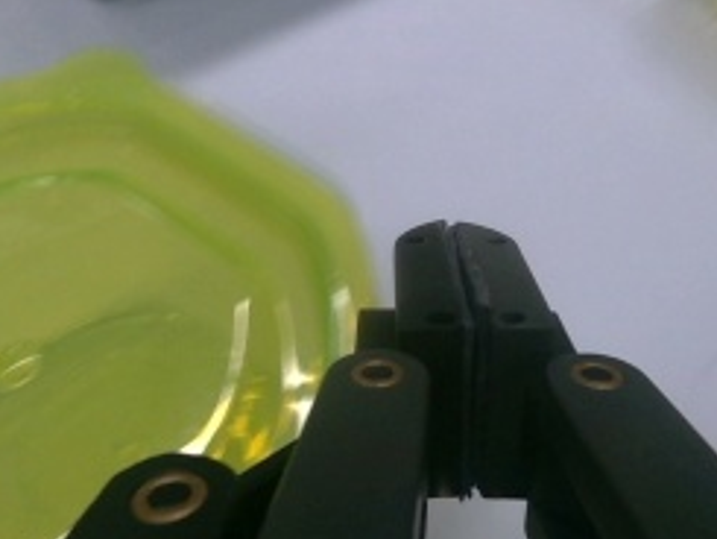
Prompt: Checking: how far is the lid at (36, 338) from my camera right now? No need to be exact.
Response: 0.15 m.

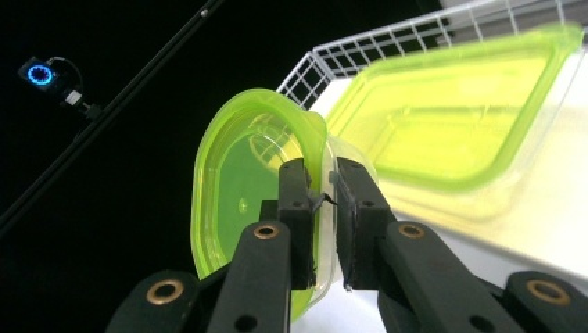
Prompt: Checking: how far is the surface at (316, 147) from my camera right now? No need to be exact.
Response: 0.12 m.

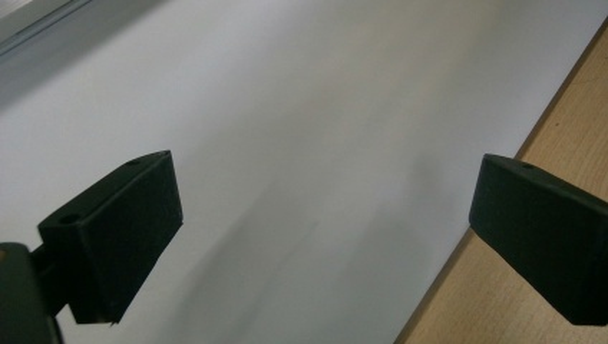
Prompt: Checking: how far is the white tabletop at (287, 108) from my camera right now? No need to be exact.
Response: 0.15 m.

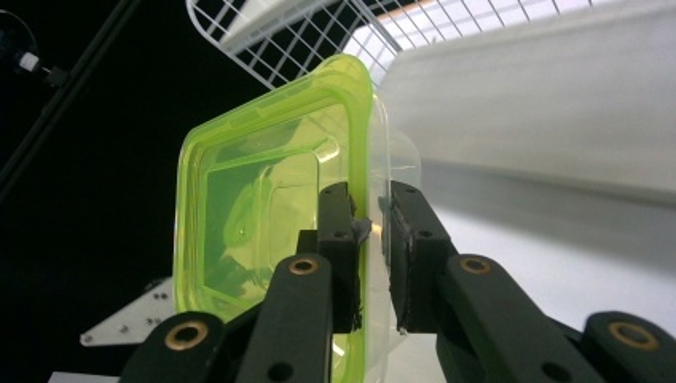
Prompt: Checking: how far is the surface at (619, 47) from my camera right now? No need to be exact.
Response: 0.24 m.

